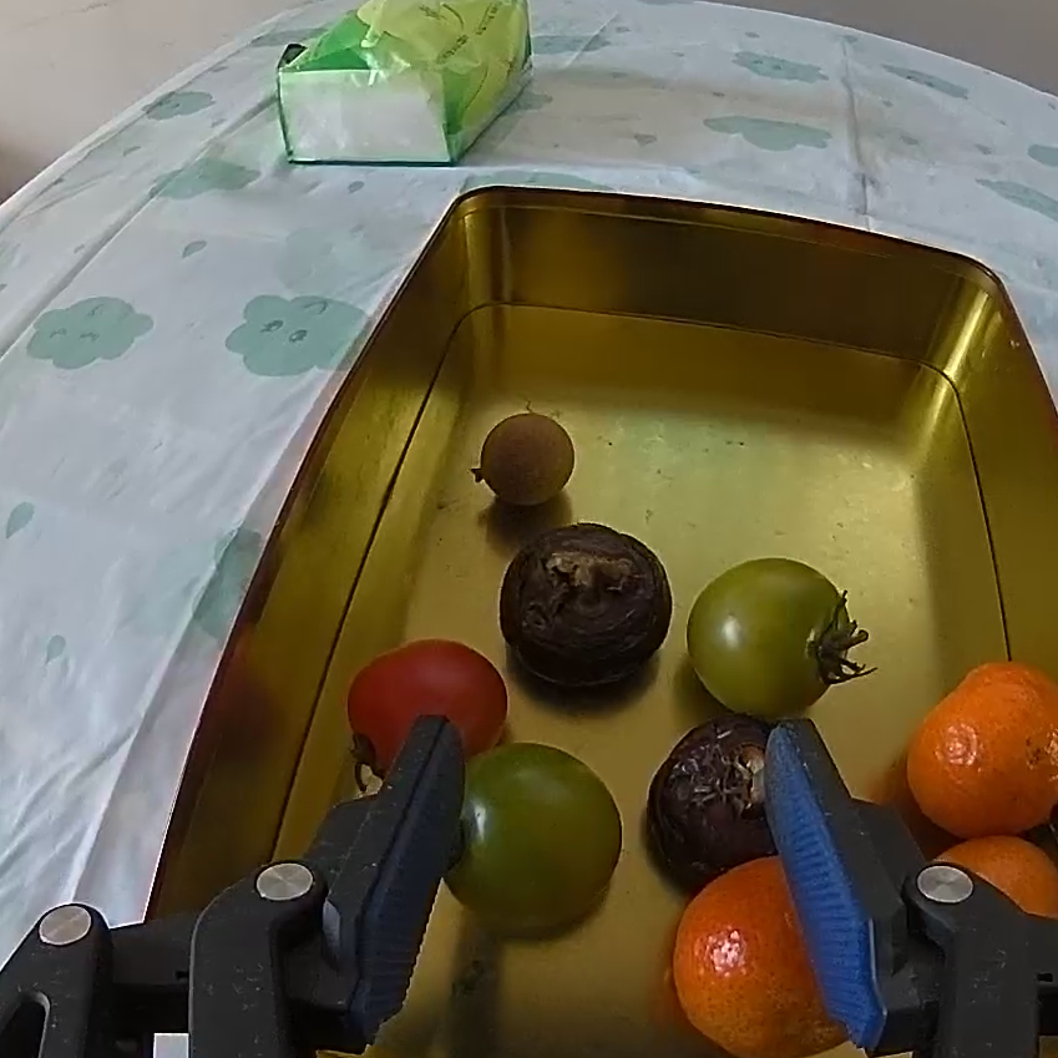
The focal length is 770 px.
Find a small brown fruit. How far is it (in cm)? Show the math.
Position in the image: (527, 452)
Edge pixels: (494, 492), (560, 425)
Span in pixels = √((560 − 494)² + (492 − 425)²) = 94 px
Physical span ≈ 2.4 cm
Distance = focal length × physical span ÷ span in pixels = 770 × 2.4 ÷ 94 = 19.7 cm
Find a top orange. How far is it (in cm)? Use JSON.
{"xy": [991, 757], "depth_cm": 13.7}
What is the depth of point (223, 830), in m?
0.123
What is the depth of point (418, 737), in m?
0.109
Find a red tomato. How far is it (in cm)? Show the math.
Position in the image: (423, 678)
Edge pixels: (348, 714), (505, 688)
Span in pixels = √((505 − 348)² + (714 − 688)²) = 159 px
Physical span ≈ 3.3 cm
Distance = focal length × physical span ÷ span in pixels = 770 × 3.3 ÷ 159 = 16.0 cm
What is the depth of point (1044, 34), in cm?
69.1
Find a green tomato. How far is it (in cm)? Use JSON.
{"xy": [541, 824], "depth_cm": 13.0}
